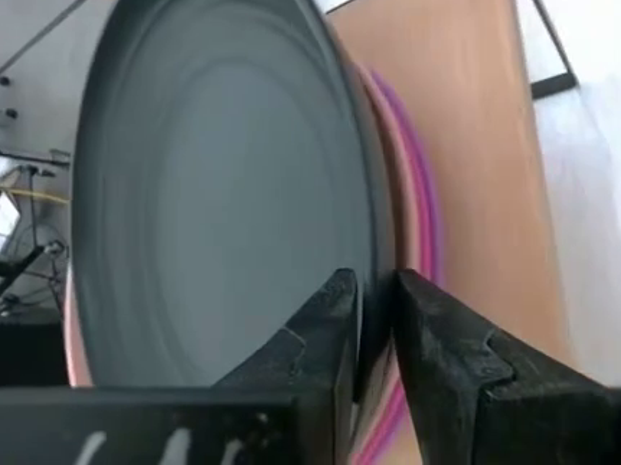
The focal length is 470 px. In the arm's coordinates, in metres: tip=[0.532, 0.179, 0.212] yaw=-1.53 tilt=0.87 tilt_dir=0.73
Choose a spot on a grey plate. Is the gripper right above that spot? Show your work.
Grey plate: pixel (208, 163)
Where the gripper would land: (573, 322)
Gap right in the picture ≈ -0.082 m
Gap up in the picture ≈ 0.054 m
Picture right, in the arm's axes = (cos(yaw), sin(yaw)) = (cos(-1.53), sin(-1.53)) = (0.041, -0.999)
Picture up, in the arm's axes = (-sin(yaw), cos(yaw)) = (0.999, 0.041)
Move = gap right × picture right + gap up × picture up = -0.082 × (0.041, -0.999) + 0.054 × (0.999, 0.041) = (0.051, 0.084) m
New position = tip + move = (0.532, 0.179) + (0.051, 0.084) = (0.583, 0.263) m
Length of the move = √(0.051² + 0.084²) = 0.098 m
Lined up (within 0.02 m)? 0.098 ≥ 0.02, so no
